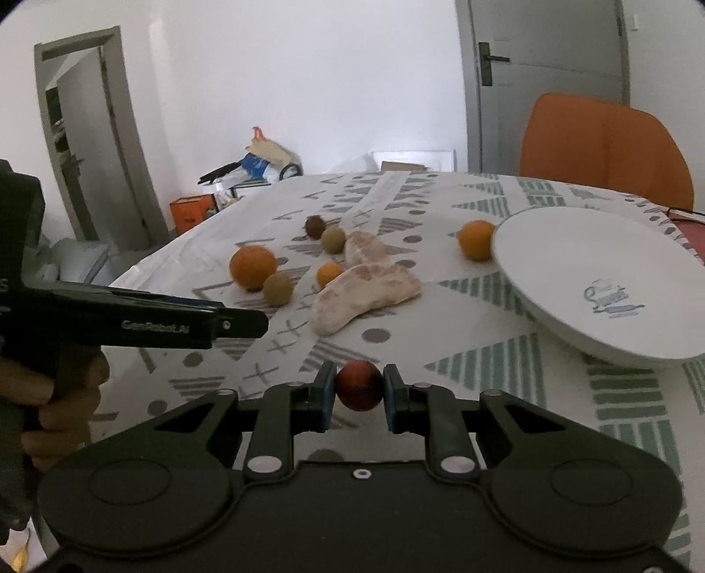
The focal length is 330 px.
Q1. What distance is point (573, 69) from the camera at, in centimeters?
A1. 108.7 centimeters.

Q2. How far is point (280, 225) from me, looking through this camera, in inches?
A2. 16.0 inches.

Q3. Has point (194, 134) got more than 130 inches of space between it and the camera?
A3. Nope.

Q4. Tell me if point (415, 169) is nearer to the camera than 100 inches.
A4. Yep.

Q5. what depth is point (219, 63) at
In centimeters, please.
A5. 167.8 centimeters.

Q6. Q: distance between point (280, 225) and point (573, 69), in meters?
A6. 1.673 meters.

